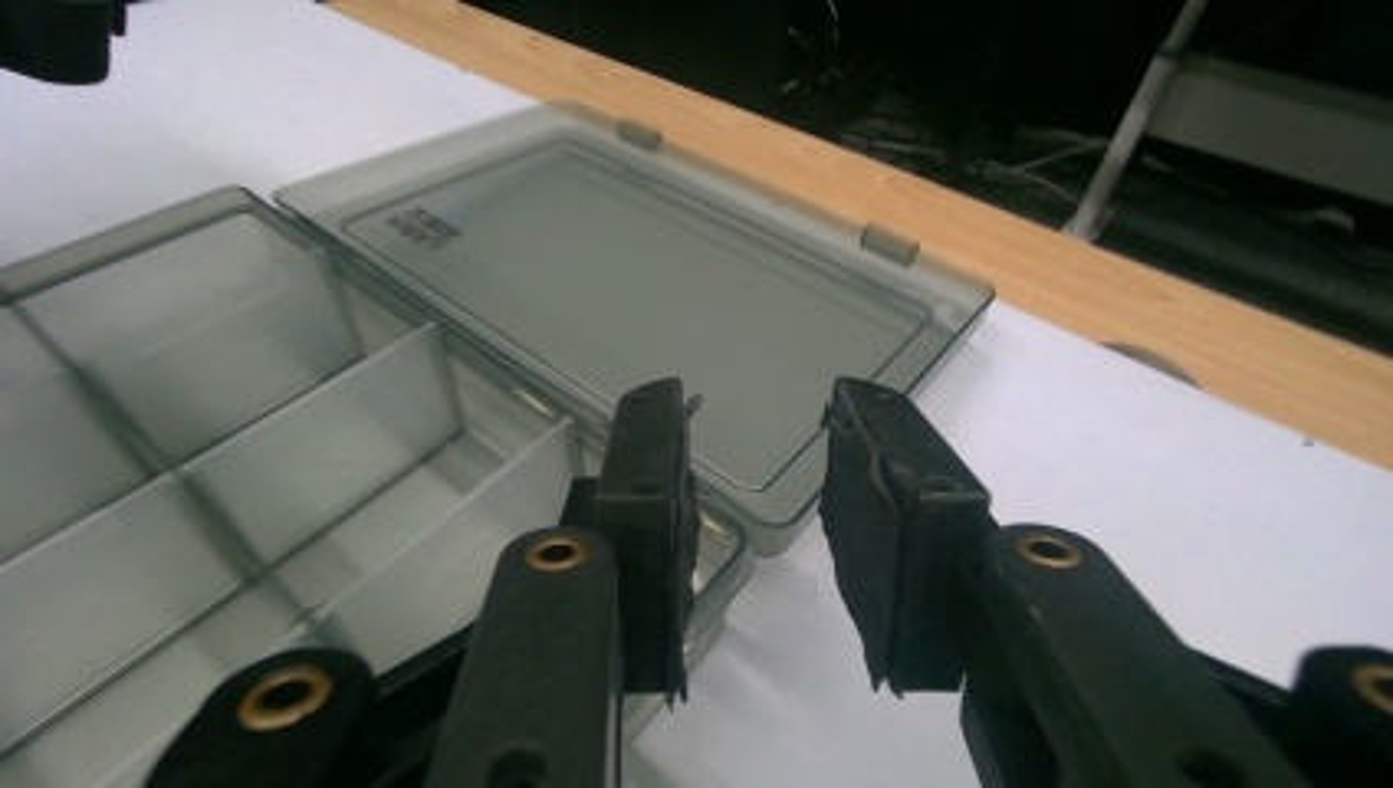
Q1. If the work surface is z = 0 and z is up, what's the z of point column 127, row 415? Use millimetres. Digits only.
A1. 26

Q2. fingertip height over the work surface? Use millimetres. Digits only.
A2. 77

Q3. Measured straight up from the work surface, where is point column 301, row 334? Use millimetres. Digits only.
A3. 20

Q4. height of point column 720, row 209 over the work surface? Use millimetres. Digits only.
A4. 0

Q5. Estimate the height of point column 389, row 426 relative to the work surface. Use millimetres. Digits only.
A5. 21

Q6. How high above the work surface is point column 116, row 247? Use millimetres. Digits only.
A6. 41

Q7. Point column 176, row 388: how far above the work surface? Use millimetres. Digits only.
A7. 25

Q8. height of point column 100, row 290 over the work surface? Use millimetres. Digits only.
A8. 37

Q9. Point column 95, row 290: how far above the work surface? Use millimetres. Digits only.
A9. 37

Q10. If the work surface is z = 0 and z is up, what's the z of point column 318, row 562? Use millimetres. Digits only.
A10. 0

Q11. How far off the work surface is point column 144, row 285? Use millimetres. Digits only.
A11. 33

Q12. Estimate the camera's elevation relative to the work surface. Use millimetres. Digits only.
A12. 162

